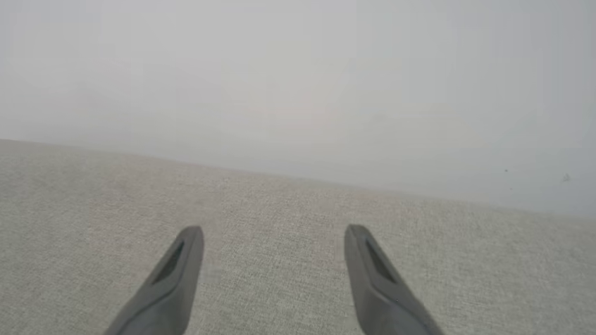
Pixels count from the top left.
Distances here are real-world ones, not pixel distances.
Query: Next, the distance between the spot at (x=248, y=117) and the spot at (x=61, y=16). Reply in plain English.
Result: Straight-line distance, the spot at (x=248, y=117) to the spot at (x=61, y=16): 286 millimetres.
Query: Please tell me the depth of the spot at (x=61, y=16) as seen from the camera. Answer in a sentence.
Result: The camera is separated from the spot at (x=61, y=16) by 444 millimetres.
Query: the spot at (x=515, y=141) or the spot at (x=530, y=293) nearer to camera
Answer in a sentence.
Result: Measured from the camera, the closer of the spot at (x=515, y=141) and the spot at (x=530, y=293) is the spot at (x=530, y=293).
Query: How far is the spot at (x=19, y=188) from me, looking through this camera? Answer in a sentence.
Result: The camera sees the spot at (x=19, y=188) at a depth of 305 millimetres.
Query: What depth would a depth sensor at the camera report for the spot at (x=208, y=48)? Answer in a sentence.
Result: From where the picture was taken, the spot at (x=208, y=48) is about 432 millimetres away.
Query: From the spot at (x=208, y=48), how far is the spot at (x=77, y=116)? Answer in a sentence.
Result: The vector from the spot at (x=208, y=48) to the spot at (x=77, y=116) has a length of 263 millimetres.
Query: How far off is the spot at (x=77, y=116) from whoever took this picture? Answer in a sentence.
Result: The range from the camera to the spot at (x=77, y=116) is 525 millimetres.
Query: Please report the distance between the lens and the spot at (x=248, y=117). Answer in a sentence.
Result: The z-distance from the camera to the spot at (x=248, y=117) is 470 millimetres.
